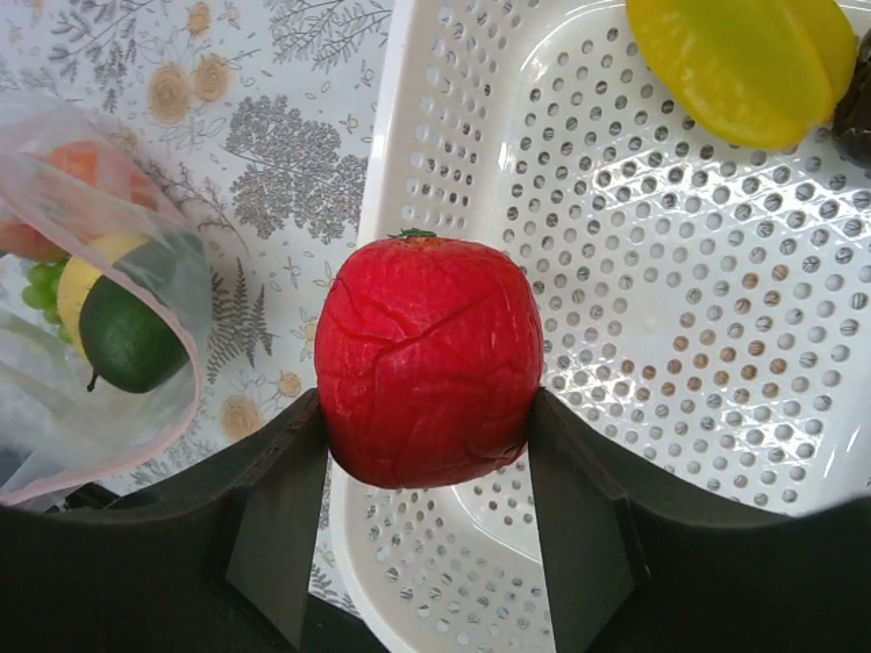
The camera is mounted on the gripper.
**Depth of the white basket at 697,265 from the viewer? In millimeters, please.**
Estimated at 254 mm.

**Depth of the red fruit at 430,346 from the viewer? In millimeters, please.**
Estimated at 119 mm.

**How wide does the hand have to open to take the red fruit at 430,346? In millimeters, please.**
Close to 57 mm.

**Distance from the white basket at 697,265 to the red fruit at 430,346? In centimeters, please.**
Approximately 19 cm.

